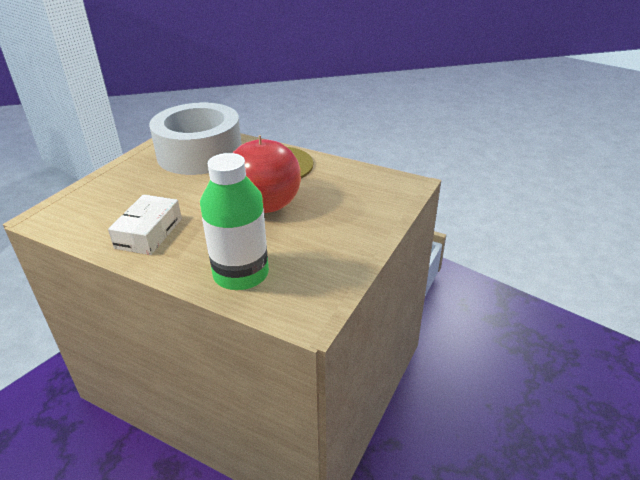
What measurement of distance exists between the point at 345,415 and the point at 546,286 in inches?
77.71

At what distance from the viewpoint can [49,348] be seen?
2.029 meters

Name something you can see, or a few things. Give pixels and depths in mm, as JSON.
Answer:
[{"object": "bottle", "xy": [234, 225], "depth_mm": 445}]

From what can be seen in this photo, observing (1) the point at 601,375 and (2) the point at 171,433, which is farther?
(1) the point at 601,375

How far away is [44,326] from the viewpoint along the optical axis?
212.3 cm

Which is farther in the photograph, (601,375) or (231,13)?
(231,13)

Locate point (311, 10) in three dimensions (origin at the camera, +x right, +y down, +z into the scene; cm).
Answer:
(-6.4, -172.0, 399.0)

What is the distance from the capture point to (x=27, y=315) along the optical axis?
2174 millimetres

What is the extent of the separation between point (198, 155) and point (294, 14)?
369.5 cm

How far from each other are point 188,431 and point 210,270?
0.782 feet

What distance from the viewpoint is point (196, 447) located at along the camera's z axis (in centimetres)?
64.7

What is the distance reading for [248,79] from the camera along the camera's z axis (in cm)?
419.5

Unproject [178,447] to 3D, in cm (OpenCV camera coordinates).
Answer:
(-17.9, 26.3, 67.5)

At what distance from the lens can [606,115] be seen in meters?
3.659

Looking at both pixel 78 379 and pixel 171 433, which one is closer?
pixel 171 433

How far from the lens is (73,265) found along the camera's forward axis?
543 millimetres

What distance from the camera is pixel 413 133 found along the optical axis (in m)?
3.474

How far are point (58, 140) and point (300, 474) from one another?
2.910m
